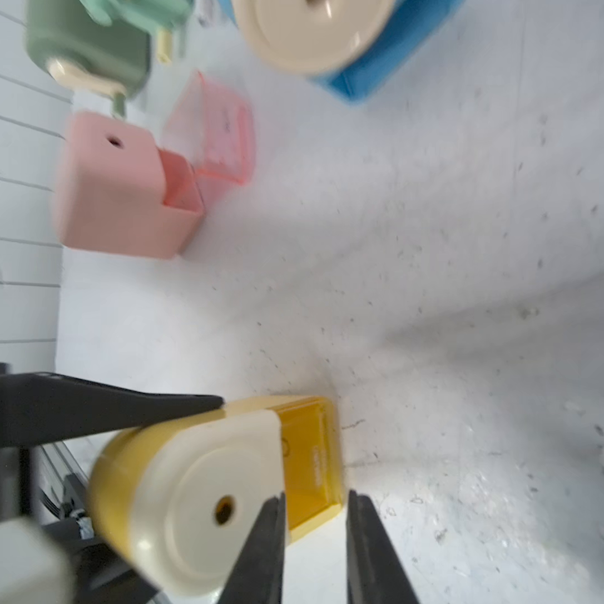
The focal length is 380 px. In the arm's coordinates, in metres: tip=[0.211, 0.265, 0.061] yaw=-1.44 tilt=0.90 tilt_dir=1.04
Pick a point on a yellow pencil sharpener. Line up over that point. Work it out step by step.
Yellow pencil sharpener: pixel (190, 489)
Spot straight below the gripper: (435, 455)
Offset right in the image: about -0.041 m
Offset up in the image: about -0.002 m
Image right, in the arm's axes = (cos(yaw), sin(yaw)) = (cos(-1.44), sin(-1.44)) = (0.130, -0.991)
Image up, in the arm's axes = (-sin(yaw), cos(yaw)) = (0.991, 0.130)
Move = offset right * image right + offset up * image up = -0.041 * (0.130, -0.991) + (-0.002) * (0.991, 0.130) = (-0.007, 0.040) m
New position = tip + move = (0.211, 0.265) + (-0.007, 0.040) = (0.204, 0.305) m
Distance to move = sqrt((-0.007)^2 + 0.040^2) = 0.041 m
Already lined up (within 0.02 m)? 0.041 >= 0.02, so no
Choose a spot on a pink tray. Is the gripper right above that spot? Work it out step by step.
Pink tray: pixel (216, 129)
Spot straight below the gripper: (435, 455)
Offset right in the image: about -0.116 m
Offset up in the image: about 0.143 m
Image right, in the arm's axes = (cos(yaw), sin(yaw)) = (cos(-1.44), sin(-1.44)) = (0.130, -0.991)
Image up, in the arm's axes = (-sin(yaw), cos(yaw)) = (0.991, 0.130)
Move = offset right * image right + offset up * image up = -0.116 * (0.130, -0.991) + 0.143 * (0.991, 0.130) = (0.127, 0.134) m
New position = tip + move = (0.211, 0.265) + (0.127, 0.134) = (0.338, 0.399) m
Distance to move = sqrt(0.127^2 + 0.134^2) = 0.185 m
Lined up (within 0.02 m)? 0.185 >= 0.02, so no
